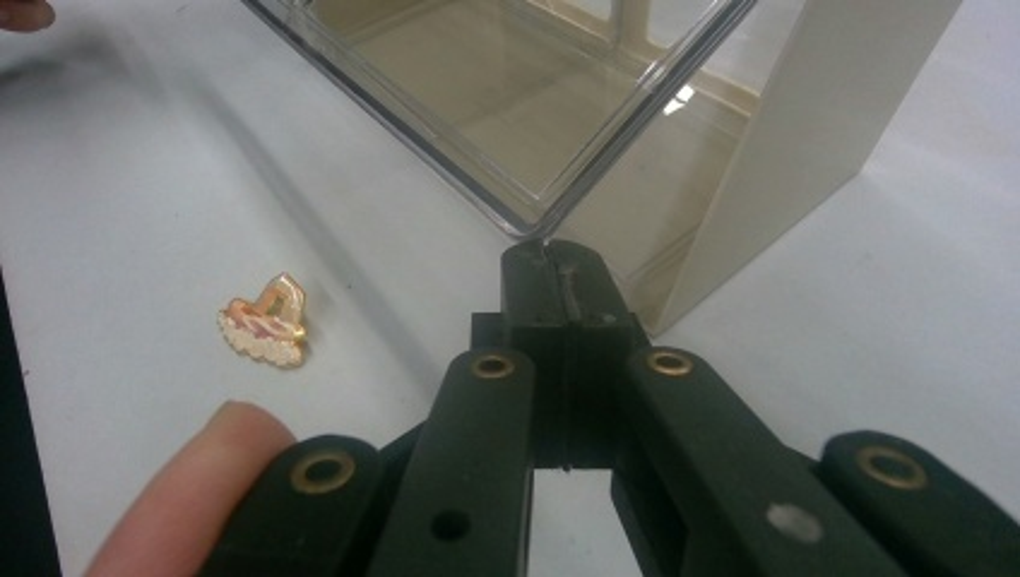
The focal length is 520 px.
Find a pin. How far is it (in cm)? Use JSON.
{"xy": [265, 325], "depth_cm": 18.0}
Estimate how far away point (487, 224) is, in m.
0.212
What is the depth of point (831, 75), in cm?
13.7
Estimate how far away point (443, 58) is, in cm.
28.4
